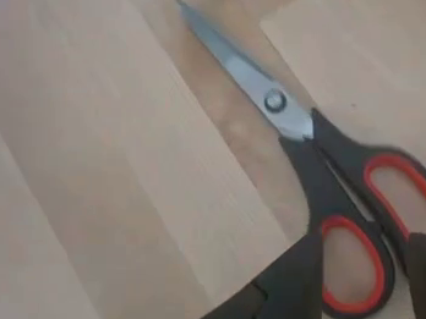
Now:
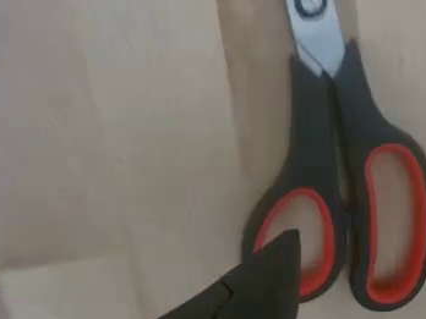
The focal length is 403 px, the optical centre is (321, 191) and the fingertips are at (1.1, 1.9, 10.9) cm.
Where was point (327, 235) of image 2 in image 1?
[371, 254]
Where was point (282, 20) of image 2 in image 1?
[263, 121]
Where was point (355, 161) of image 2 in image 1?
[360, 185]
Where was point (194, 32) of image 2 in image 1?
[214, 158]
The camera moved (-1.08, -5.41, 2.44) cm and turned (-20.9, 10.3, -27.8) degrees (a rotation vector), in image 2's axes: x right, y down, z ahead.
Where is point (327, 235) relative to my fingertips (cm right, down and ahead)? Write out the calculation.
Same point in image 1: (371, 254)
Lens distortion: small
Without the rotation = (371, 254) rotated by (20.9, -10.3, 27.8) degrees = (301, 109)
Disparity in y = 109 − 235 = -126 px
Pixels from centre = 109 − 191 = -82 px
Depth = (focal length × move down − pixels from centre × move ahead) ÷ disparity = (403 × (-5.41) − (-82) × 2.44) ÷ (-126) = (-2180.23 − (-200.08)) ÷ (-126) = -1980.15 ÷ (-126) = 15.7 cm
Right of the camera = (x − centre x) × depth ÷ focal length = (327 − 321) × 15.7 ÷ 403 = 0.2 cm
Down from the camera = (y − centre y) × depth ÷ focal length = (235 − 191) × 15.7 ÷ 403 = 1.7 cm
From the fingertips = (right, down, depth) − fingertips = (0.2, 1.7, 15.7) − (1.1, 1.9, 10.9) = (-0.9, -0.2, 4.8) cm
Between the fingers? no
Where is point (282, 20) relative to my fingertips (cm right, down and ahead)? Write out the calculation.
Same point in image 1: (263, 121)
Lens distortion: small
Without the rotation = (263, 121) rotated by (20.9, -10.3, 27.8) degrees = (261, -93)
Disparity in y = -93 − 20 = -113 px
Pixels from centre = -93 − 191 = -284 px
Depth = (focal length × move down − pixels from centre × move ahead) ÷ disparity = (403 × (-5.41) − (-284) × 2.44) ÷ (-113) = (-2180.23 − (-692.96)) ÷ (-113) = -1487.27 ÷ (-113) = 13.2 cm
Right of the camera = (x − centre x) × depth ÷ focal length = (282 − 321) × 13.2 ÷ 403 = -1.3 cm
Down from the camera = (y − centre y) × depth ÷ focal length = (20 − 191) × 13.2 ÷ 403 = -5.6 cm
From the fingertips = (right, down, depth) − fingertips = (-1.3, -5.6, 13.2) − (1.1, 1.9, 10.9) = (-2.4, -7.5, 2.3) cm
Between the fingers? no
